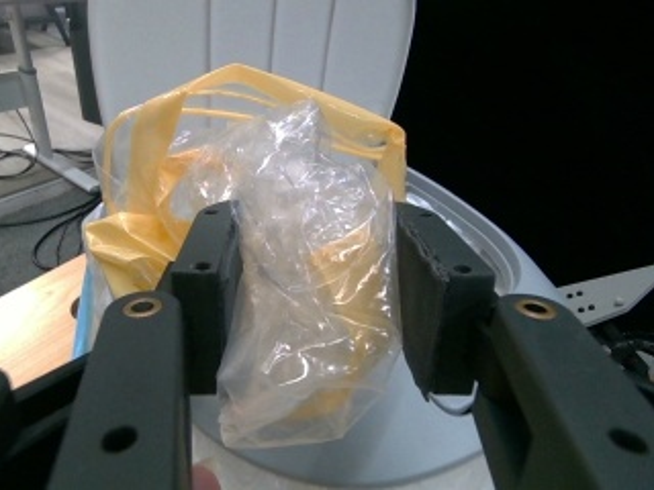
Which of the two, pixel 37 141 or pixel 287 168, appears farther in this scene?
pixel 37 141

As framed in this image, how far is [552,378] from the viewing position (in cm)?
6.4

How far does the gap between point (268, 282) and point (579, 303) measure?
13.67 inches

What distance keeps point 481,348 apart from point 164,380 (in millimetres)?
57

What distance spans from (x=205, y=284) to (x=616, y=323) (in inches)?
17.78

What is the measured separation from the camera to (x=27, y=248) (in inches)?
54.11

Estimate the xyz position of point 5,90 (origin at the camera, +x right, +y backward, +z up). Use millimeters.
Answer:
(-1215, -1560, 584)

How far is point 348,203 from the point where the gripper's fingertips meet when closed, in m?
0.014

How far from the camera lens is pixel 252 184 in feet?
0.370

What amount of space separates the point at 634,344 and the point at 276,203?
341 mm

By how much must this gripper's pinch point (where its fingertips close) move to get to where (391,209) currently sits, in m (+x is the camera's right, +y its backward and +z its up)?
(0.017, -0.004, 0.011)

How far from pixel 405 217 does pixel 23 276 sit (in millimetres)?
1508

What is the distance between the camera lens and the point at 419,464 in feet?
0.428

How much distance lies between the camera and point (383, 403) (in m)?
0.139

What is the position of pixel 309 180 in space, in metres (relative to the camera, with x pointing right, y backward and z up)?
(-0.005, -0.115, 0.017)

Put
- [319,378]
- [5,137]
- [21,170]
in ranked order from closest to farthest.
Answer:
[319,378]
[21,170]
[5,137]

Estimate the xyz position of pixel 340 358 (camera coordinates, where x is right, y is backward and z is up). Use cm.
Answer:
(0.3, -9.9, -2.5)

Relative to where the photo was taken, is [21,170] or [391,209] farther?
[21,170]

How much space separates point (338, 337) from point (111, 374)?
52 millimetres

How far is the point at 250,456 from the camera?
0.119 meters

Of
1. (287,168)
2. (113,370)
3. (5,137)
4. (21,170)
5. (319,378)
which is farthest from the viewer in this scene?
(5,137)

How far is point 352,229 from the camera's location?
0.351 feet

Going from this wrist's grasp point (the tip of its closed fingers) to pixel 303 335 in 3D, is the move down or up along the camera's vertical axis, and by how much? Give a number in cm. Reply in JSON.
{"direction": "down", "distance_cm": 1.8}

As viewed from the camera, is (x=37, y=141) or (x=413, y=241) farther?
(x=37, y=141)

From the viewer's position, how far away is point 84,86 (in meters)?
1.829

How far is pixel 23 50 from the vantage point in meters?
1.527

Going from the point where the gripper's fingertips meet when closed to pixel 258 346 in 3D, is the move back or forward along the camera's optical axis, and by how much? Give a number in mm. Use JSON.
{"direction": "back", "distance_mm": 19}
